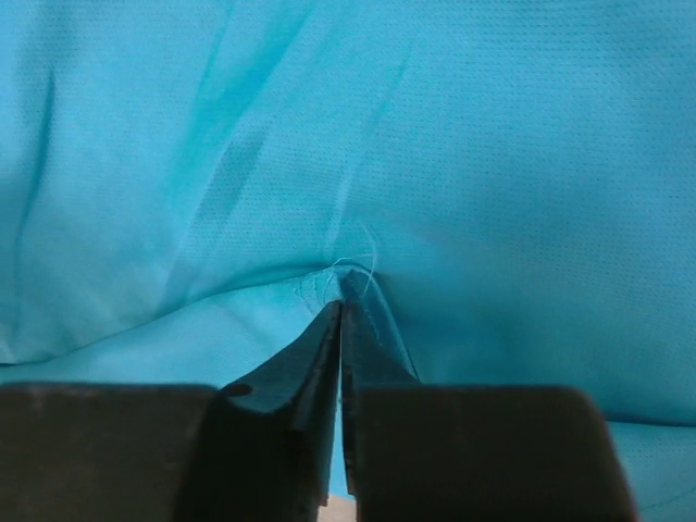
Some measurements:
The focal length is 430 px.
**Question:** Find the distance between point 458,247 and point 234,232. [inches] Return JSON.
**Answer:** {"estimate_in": 3.0}

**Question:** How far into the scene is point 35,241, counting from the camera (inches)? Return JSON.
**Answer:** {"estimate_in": 7.0}

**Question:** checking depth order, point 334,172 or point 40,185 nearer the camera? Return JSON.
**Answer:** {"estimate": "point 334,172"}

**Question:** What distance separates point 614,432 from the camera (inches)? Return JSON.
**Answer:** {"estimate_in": 5.6}

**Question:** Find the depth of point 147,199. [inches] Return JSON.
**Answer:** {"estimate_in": 6.3}

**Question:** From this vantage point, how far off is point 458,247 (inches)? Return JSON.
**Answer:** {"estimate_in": 5.3}

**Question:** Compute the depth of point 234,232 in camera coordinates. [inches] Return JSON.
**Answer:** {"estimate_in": 5.8}

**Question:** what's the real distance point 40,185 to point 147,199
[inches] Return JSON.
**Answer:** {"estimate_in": 1.8}

